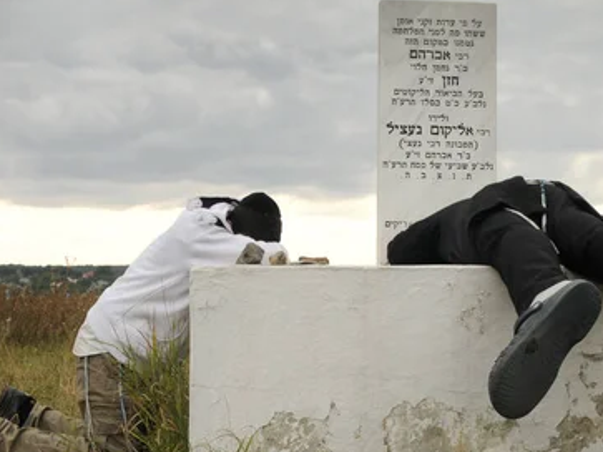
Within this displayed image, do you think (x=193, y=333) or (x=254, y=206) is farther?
(x=254, y=206)

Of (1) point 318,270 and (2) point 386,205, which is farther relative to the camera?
(2) point 386,205

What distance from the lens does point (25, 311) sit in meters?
11.0

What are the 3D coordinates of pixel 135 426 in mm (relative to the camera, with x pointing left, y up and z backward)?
(701, -847, -4332)

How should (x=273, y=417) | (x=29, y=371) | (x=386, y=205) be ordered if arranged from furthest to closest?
(x=29, y=371) > (x=386, y=205) > (x=273, y=417)

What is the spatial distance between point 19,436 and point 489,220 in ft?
9.35

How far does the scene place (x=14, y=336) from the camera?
35.0 ft

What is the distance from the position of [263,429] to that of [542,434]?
3.58ft

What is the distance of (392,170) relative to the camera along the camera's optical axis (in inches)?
258

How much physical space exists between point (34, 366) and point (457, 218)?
5306mm

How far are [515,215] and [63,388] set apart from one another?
4242mm

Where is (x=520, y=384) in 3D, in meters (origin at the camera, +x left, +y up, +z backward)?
(-0.69, -0.50, -3.18)

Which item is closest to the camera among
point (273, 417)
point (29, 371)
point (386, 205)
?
point (273, 417)

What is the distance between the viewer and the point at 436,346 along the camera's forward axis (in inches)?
152

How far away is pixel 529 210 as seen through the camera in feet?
12.7

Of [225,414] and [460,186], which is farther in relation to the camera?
[460,186]

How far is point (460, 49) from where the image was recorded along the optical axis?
21.8ft

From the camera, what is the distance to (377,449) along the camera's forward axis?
3865 millimetres

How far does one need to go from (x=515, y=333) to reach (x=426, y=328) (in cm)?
62

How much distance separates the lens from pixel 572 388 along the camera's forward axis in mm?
3935

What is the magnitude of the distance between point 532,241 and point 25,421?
3.17m

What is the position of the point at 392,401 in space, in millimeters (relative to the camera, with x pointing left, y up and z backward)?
(-349, -668, -3858)

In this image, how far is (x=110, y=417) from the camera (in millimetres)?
4629
